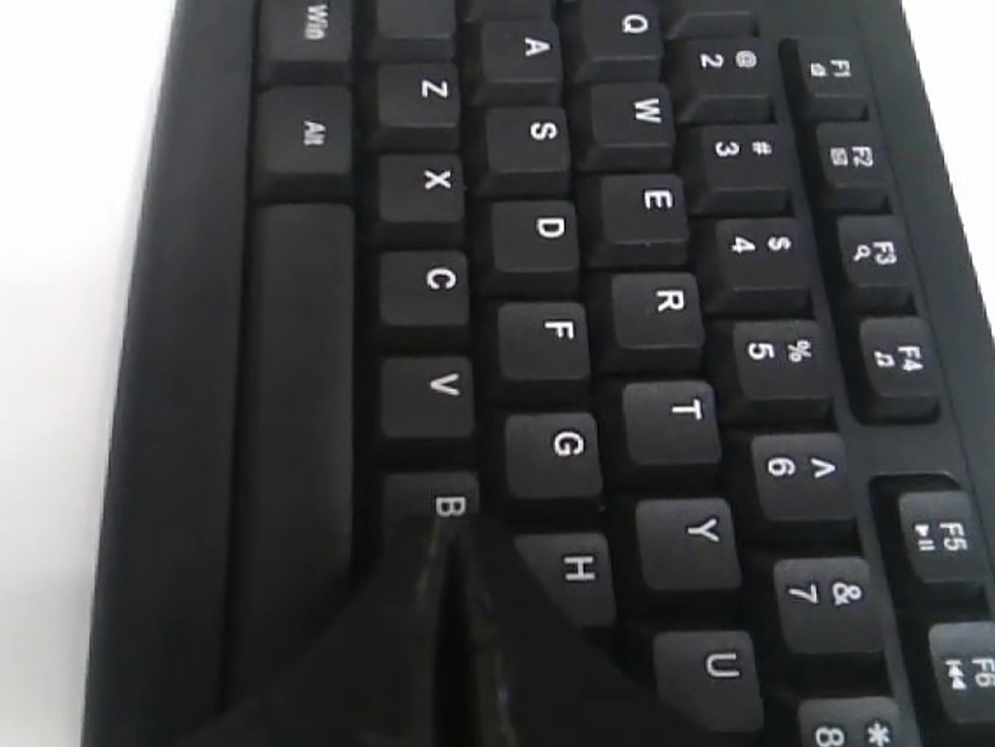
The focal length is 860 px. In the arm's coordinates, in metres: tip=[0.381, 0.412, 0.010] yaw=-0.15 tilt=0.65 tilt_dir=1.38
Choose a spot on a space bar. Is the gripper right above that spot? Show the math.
Space bar: at (298, 441)
Going straight down, the gripper lands at: (449, 629)
Error right in the picture ~ -0.023 m
Error up in the picture ~ 0.027 m
Picture right, in the arm's axes = (cos(yaw), sin(yaw)) = (cos(-0.15), sin(-0.15)) = (0.989, -0.149)
Picture up, in the arm's axes = (-sin(yaw), cos(yaw)) = (0.149, 0.989)
Move = error right * picture right + error up * picture up = -0.023 * (0.989, -0.149) + 0.027 * (0.149, 0.989) = (-0.019, 0.030) m
New position = tip + move = (0.381, 0.412) + (-0.019, 0.030) = (0.362, 0.442) m
Length of the move = sqrt((-0.019)**2 + 0.030**2) = 0.036 m
Lined up (within 0.02 m)? 0.036 >= 0.02, so no
